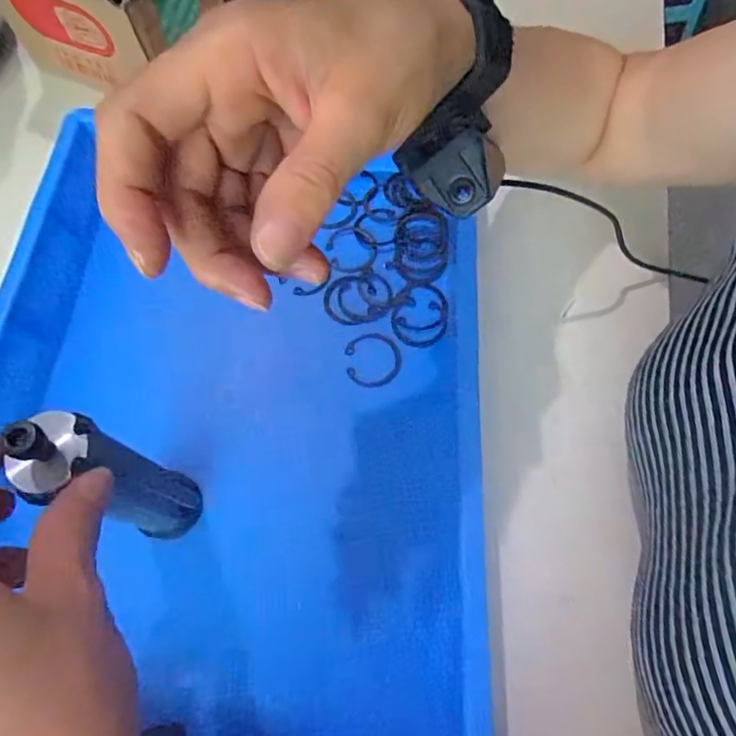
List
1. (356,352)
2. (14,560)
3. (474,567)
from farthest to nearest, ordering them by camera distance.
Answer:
(356,352), (474,567), (14,560)

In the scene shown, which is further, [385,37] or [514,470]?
[514,470]

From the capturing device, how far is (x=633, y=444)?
277 millimetres

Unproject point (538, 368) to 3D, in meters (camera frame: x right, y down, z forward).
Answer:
(0.106, 0.000, 0.340)

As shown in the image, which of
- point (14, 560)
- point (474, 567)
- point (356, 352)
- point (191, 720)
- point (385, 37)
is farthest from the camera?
point (356, 352)

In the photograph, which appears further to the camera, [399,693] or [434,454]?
[434,454]

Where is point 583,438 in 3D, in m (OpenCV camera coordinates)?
(0.128, 0.042, 0.326)

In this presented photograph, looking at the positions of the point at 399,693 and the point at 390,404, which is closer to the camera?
the point at 399,693

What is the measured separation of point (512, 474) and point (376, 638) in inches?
4.66

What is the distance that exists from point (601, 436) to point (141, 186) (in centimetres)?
27.9

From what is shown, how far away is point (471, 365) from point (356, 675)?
0.186 m

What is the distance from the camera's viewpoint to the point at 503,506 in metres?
0.326

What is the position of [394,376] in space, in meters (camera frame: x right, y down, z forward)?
(0.017, 0.006, 0.349)

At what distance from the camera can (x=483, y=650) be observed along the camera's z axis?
11.61 inches

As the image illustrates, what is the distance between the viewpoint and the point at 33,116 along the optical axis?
497 mm

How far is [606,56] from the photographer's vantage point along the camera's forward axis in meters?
0.330

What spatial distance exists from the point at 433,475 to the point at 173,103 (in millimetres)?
246

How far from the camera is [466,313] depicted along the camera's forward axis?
1.194ft

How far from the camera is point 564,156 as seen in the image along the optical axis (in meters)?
0.355

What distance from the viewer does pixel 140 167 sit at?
0.155 metres

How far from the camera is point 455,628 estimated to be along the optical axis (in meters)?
0.301

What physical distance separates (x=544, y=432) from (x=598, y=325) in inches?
3.42

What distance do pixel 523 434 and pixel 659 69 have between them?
0.218m
